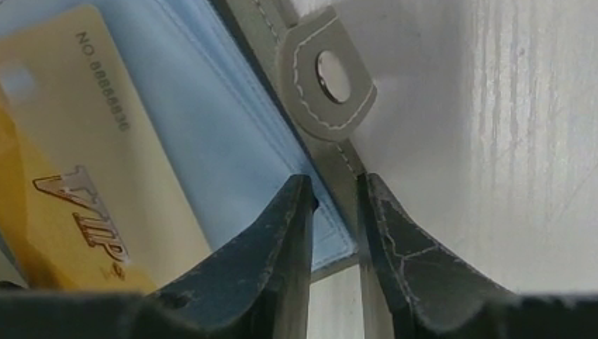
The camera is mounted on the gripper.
Camera distance of pixel column 270, row 218, in cm? Roughly is fine.

11

Camera distance of pixel column 73, row 64, in cm? Roughly is fine.

15

Camera distance of pixel column 123, row 148, in cm? Roughly is fine.

15

